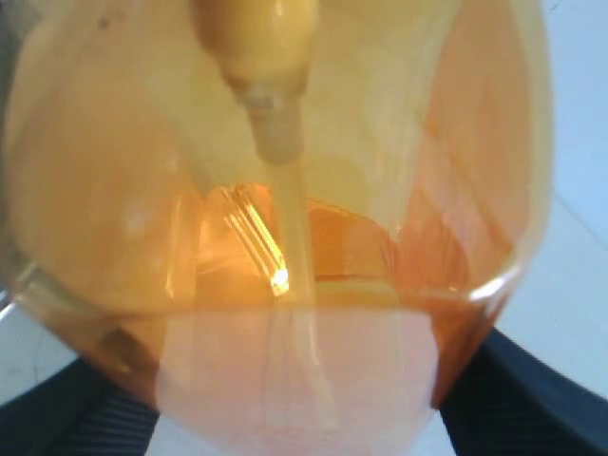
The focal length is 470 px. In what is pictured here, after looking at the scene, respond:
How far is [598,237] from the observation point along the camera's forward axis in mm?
449

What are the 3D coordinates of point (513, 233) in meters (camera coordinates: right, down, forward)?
(0.169, 0.020, 0.378)

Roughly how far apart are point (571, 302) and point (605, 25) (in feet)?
0.711

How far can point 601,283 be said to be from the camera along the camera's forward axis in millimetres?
426

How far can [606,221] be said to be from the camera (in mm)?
431

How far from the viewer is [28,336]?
0.646 ft

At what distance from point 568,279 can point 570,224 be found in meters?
0.059

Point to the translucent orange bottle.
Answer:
(286, 238)

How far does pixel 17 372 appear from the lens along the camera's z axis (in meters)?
0.191

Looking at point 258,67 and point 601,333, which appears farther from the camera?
point 601,333

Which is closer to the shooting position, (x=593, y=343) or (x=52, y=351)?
(x=52, y=351)

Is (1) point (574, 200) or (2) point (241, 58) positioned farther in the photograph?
(1) point (574, 200)

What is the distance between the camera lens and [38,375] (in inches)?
7.63

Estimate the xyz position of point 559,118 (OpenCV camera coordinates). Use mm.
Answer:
(210, -73, 388)

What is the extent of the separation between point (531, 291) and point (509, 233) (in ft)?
0.159

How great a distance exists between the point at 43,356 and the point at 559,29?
1.244 ft

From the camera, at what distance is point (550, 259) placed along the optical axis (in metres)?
0.401

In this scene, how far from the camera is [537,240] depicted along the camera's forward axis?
385 mm
